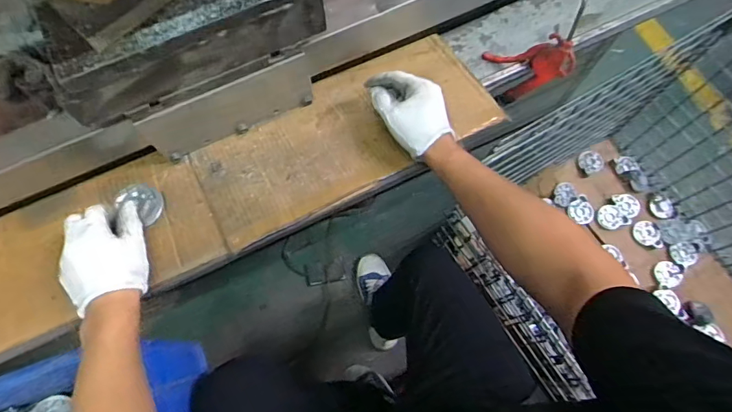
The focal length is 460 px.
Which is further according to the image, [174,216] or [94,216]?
[174,216]

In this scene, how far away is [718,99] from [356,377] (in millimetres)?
1109

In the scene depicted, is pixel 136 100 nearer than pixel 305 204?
Yes

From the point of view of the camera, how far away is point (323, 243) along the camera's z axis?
1312mm

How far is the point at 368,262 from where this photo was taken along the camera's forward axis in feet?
4.251

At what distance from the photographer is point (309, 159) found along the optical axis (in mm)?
590

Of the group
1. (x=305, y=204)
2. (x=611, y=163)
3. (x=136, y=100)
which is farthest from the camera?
(x=611, y=163)

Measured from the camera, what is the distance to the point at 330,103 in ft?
2.084

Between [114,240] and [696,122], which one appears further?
[696,122]

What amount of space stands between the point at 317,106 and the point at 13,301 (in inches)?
17.23

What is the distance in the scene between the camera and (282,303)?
1294mm

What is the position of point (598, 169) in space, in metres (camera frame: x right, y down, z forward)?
(0.661, -0.104, 1.307)

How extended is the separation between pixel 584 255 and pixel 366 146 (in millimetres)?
292

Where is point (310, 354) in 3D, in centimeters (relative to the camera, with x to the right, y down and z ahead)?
(-14.0, 37.4, 116.2)

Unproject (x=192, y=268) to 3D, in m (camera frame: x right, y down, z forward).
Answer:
(-0.207, 0.074, 0.546)

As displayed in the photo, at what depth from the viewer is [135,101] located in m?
0.490

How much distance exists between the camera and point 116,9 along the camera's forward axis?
1.391 feet

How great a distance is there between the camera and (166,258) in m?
0.553

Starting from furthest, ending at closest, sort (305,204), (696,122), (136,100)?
(696,122) > (305,204) > (136,100)

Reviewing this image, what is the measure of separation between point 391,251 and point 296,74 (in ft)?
2.690

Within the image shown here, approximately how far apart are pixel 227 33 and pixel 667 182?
4.315 ft

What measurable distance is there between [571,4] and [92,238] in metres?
0.731

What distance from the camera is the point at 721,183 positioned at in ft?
4.018
